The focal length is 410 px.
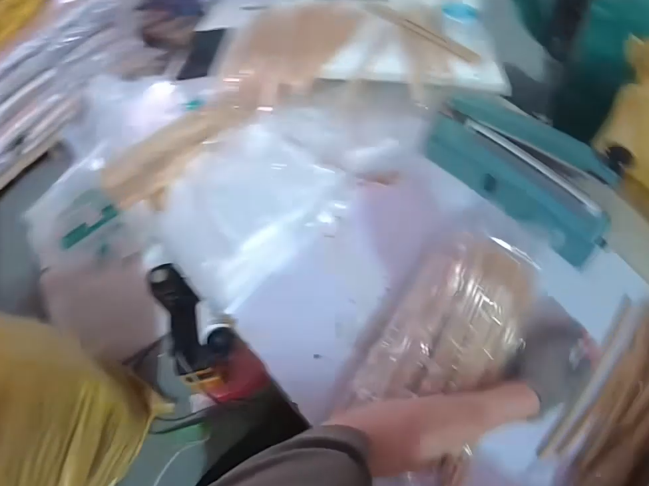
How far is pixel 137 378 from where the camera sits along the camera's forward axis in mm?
885

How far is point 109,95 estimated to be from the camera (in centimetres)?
128.7

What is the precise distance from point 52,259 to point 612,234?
4.338ft

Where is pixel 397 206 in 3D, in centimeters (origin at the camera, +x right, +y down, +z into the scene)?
(10.6, -5.3, 58.3)

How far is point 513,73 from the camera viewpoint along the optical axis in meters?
1.407

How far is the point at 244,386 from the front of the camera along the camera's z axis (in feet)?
2.712

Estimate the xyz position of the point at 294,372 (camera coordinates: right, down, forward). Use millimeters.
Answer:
(-34, 151, 458)

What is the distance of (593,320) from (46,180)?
1.638 metres

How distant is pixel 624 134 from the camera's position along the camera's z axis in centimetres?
40.7

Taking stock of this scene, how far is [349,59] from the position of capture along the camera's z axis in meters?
0.589

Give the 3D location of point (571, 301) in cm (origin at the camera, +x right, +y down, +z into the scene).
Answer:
(35.2, 8.0, 50.1)

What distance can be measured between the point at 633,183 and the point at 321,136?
446mm

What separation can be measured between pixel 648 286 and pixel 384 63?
20.91 inches

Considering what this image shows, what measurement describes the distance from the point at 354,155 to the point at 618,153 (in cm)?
37.5

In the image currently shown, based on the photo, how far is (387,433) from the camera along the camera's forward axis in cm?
33.3

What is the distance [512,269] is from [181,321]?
571mm

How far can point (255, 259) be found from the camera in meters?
0.545

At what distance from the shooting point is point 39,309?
100.3 cm
